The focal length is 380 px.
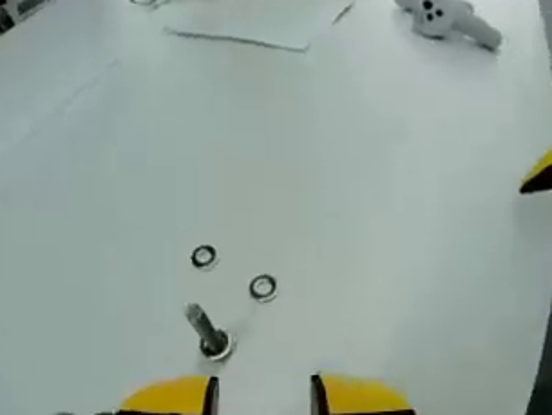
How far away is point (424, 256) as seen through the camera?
0.260 meters

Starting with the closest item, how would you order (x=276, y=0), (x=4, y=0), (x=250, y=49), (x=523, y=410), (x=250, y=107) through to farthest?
(x=523, y=410) → (x=250, y=107) → (x=250, y=49) → (x=276, y=0) → (x=4, y=0)

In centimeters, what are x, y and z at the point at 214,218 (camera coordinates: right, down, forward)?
(-4.8, 0.9, 29.8)

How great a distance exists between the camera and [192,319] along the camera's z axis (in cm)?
18.8

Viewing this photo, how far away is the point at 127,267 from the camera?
0.902 feet

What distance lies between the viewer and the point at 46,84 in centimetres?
49.2

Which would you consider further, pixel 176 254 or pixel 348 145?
pixel 348 145

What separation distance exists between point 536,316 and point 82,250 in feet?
1.162

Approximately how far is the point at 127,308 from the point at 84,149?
0.208m

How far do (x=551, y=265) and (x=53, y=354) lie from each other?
1.249ft

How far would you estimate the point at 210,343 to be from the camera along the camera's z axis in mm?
213

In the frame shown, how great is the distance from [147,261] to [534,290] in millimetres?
292

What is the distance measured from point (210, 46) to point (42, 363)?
438mm

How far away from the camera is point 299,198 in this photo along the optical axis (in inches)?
11.99

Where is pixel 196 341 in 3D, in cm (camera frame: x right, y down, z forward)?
(-5.1, 8.7, 23.5)

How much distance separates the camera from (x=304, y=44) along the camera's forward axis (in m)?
0.466

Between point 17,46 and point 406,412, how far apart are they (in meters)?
0.935

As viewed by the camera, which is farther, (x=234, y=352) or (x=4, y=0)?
(x=4, y=0)

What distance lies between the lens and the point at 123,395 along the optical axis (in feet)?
0.693

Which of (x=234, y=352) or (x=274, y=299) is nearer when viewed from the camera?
(x=234, y=352)

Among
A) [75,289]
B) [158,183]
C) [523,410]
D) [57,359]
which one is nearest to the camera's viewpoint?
[523,410]

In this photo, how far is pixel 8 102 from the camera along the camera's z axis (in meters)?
0.481

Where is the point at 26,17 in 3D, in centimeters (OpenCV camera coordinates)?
(-177.2, -137.4, 206.6)
